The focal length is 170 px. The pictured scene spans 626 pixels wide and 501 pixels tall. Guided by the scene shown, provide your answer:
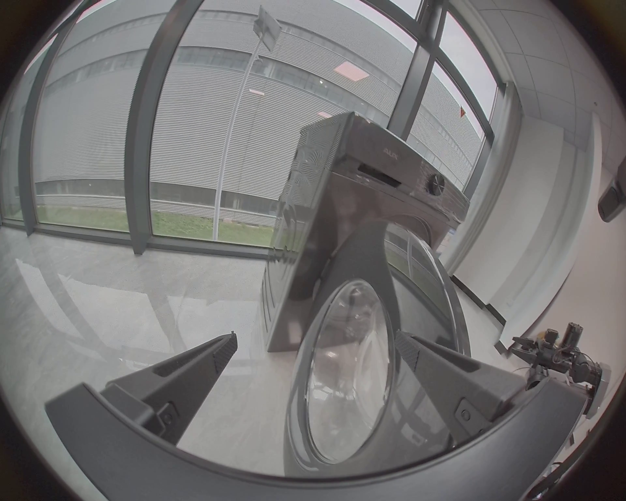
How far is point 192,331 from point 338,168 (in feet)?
2.648

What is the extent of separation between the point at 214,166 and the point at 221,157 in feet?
0.214

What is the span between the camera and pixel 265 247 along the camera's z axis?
122.7cm

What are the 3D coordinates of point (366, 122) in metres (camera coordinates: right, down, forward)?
(0.100, -0.237, 0.260)

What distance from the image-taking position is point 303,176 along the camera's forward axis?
445 mm

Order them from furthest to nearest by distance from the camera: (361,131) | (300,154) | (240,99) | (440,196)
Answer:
(240,99) → (300,154) → (440,196) → (361,131)

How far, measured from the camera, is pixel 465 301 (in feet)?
5.635

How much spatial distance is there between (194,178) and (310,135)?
0.782 meters

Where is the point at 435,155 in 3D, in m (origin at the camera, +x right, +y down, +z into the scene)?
(1.064, -0.817, 1.147)

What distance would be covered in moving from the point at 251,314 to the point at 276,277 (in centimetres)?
35.2

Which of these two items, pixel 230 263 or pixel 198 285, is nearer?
pixel 198 285

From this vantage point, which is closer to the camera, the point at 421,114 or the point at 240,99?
the point at 240,99

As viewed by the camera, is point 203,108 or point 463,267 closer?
point 203,108

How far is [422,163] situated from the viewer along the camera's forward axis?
33.8cm

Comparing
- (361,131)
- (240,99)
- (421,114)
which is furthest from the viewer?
(421,114)

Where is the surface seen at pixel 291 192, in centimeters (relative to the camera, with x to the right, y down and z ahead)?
(-6.7, -18.6, 53.2)

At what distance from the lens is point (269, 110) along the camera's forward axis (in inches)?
29.09

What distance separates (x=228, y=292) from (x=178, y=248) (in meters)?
0.495

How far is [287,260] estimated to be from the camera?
479 millimetres

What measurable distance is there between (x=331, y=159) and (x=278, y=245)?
1.245ft

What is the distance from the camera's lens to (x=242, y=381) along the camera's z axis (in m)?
0.506

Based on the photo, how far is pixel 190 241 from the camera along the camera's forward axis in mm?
993

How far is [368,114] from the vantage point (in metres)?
0.894
